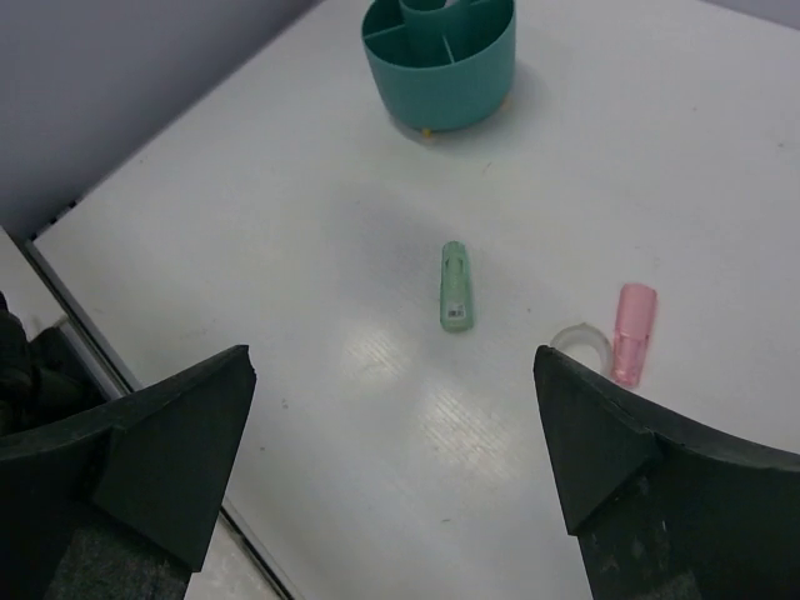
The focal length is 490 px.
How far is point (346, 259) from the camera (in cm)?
47.4
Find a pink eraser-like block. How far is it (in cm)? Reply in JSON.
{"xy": [638, 299], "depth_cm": 38.9}
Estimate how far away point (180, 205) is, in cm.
54.8
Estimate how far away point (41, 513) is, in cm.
6.6
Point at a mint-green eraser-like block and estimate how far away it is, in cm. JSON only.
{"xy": [456, 315], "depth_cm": 41.1}
